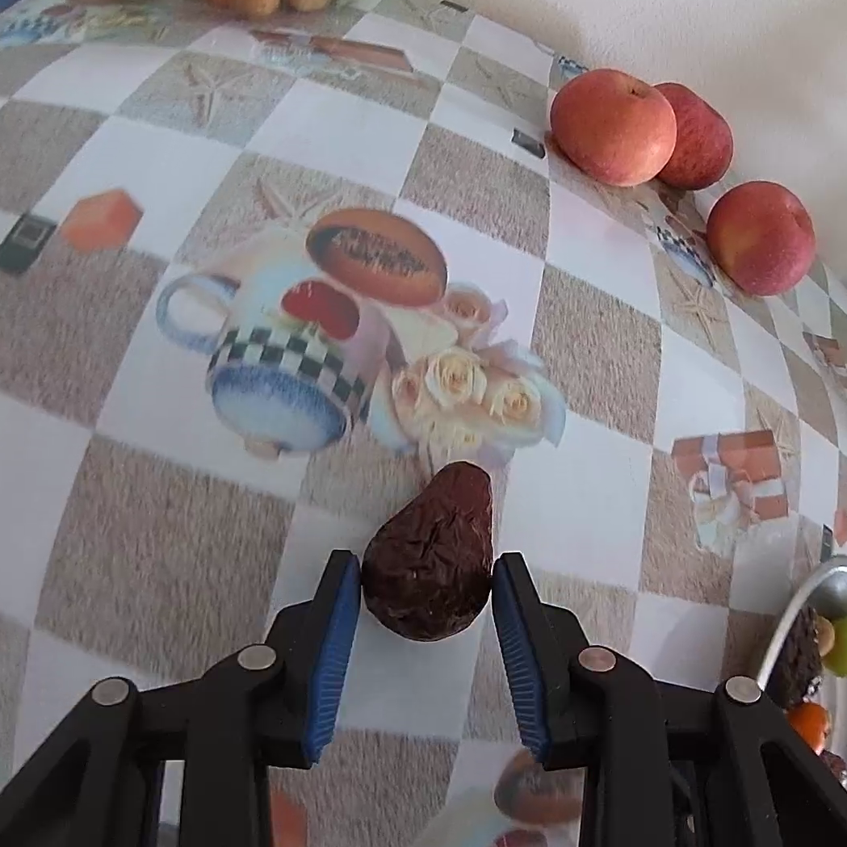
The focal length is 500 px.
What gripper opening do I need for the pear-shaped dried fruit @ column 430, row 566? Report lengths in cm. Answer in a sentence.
To grasp the pear-shaped dried fruit @ column 430, row 566, the gripper must open about 3.3 centimetres.
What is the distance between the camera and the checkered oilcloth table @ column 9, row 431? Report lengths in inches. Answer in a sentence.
Seen from the camera, the checkered oilcloth table @ column 9, row 431 lies at a depth of 4.4 inches.
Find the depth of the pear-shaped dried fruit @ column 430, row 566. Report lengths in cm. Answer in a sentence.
The distance between the lens and the pear-shaped dried fruit @ column 430, row 566 is 11.6 centimetres.
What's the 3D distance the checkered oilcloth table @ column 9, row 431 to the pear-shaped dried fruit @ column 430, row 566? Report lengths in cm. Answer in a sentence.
A string stretched from the checkered oilcloth table @ column 9, row 431 to the pear-shaped dried fruit @ column 430, row 566 would measure 13.0 centimetres.
